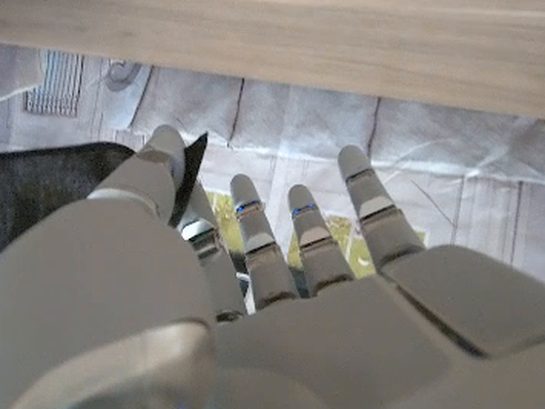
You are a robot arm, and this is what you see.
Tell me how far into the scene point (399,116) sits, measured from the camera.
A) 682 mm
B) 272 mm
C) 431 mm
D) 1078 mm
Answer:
C) 431 mm
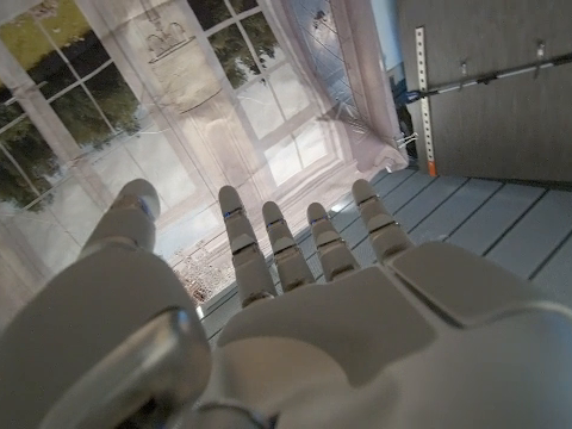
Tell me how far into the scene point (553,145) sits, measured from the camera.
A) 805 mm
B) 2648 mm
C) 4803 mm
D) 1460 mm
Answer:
D) 1460 mm
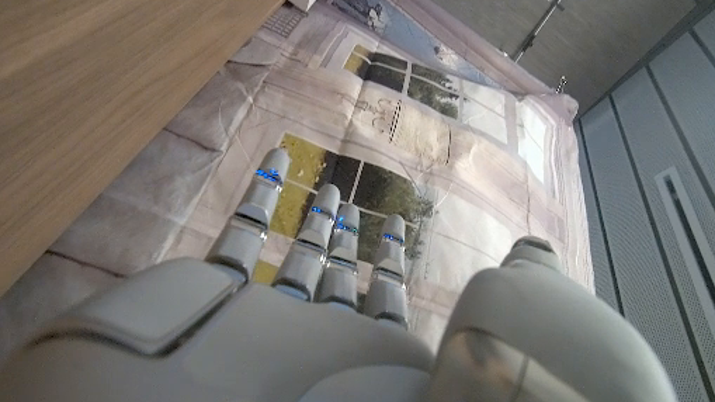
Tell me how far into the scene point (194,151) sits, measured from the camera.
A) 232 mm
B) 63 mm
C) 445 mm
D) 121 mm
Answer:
C) 445 mm
